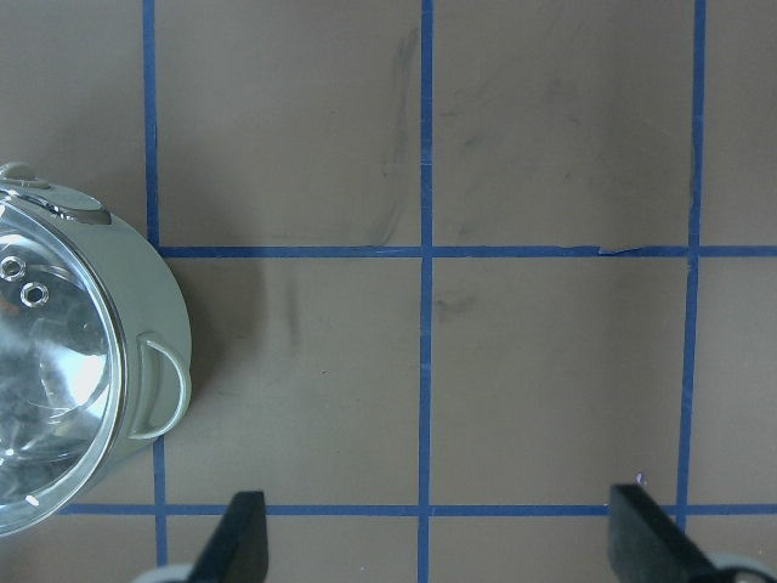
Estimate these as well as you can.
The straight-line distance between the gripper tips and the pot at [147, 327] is 12 inches.
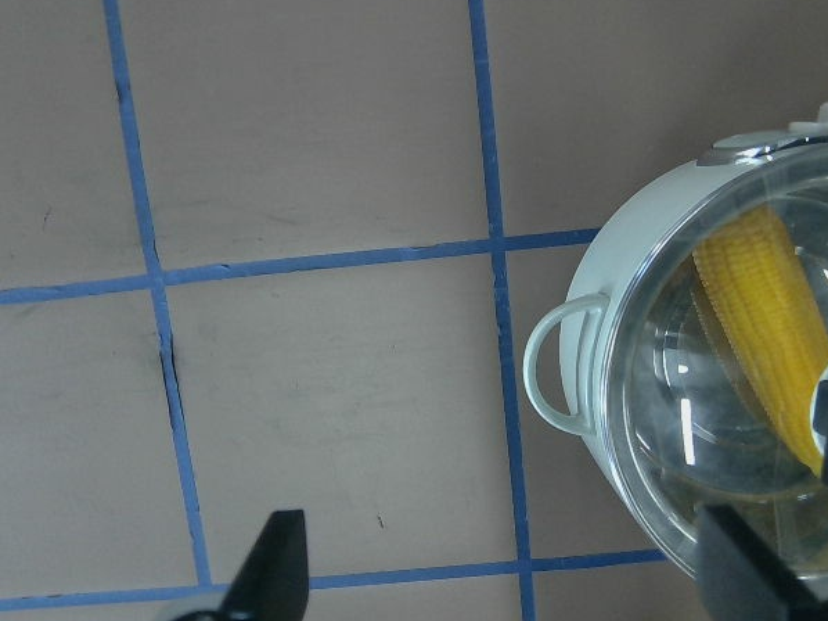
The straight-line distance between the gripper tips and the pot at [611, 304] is 7 inches.
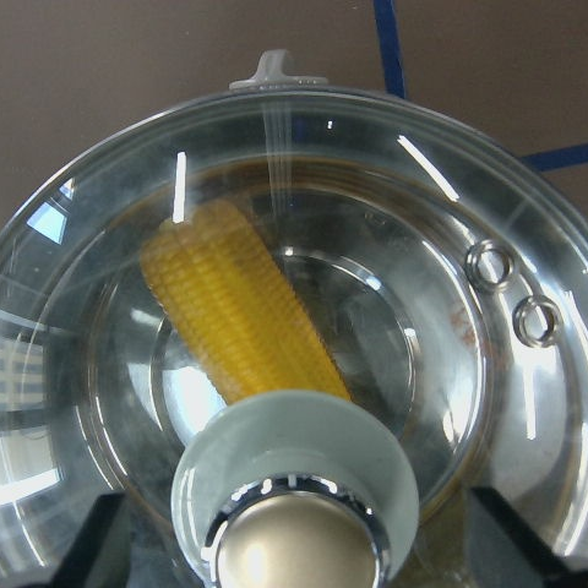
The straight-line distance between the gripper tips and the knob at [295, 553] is 1 inch.
